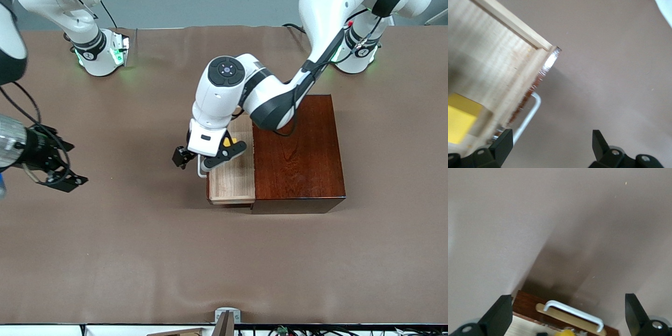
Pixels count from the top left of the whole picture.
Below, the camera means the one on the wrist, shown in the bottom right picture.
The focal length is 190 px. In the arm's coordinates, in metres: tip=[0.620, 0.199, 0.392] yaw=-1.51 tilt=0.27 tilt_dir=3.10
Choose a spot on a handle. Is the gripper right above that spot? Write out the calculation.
Handle: at (575, 310)
Going straight down, the gripper lands at: (579, 194)
Error right in the picture ≈ -0.013 m
Error up in the picture ≈ -0.277 m
Picture right, in the arm's axes = (cos(yaw), sin(yaw)) = (cos(-1.51), sin(-1.51)) = (0.061, -0.998)
Picture up, in the arm's axes = (-sin(yaw), cos(yaw)) = (0.998, 0.061)
Move = error right × picture right + error up × picture up = -0.013 × (0.061, -0.998) + (-0.277) × (0.998, 0.061) = (-0.277, -0.004) m
Target = tip + move = (0.620, 0.199) + (-0.277, -0.004) = (0.343, 0.195) m
Length of the move = √((-0.277)² + (-0.004)²) = 0.277 m
Lined up (within 0.02 m)? 0.277 ≥ 0.02, so no
